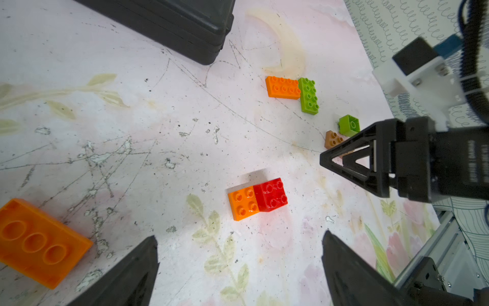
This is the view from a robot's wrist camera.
Prompt: To list the red brick at [269, 194] after the green square when naming things across the image from one edge to the other, which edge, right or left, do you begin at?
Response: Right.

Prompt: Setting something down next to the green square but not between the green square and the red brick at [269, 194], which side of the green square should it go, left or right?
Response: Right.

Prompt: Ranking the objects by how close they appear to the image's bottom edge, closest first, does the red brick at [269, 194] rank above the green square?
Response: Yes.

Prompt: In a sideways sweep starting at the far right edge of the camera view, does the gripper line up with the long green brick at [308, 96] after or before its current spot?
Response: Before.

Prompt: Would the lens need a shorter focus distance for the red brick at [269, 194] than for the long green brick at [308, 96]?
Response: Yes.

